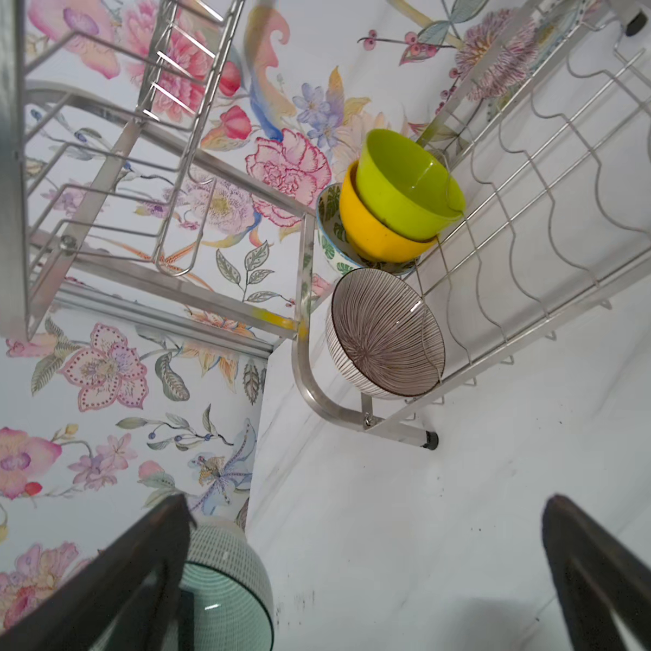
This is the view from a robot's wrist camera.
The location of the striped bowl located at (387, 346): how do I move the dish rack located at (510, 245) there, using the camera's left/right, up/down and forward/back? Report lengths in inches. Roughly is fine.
5 to the left, then 4 down, then 0 back
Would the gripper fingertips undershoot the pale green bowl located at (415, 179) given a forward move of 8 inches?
Yes
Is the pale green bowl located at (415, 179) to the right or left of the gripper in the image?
right
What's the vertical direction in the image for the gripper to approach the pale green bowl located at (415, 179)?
up
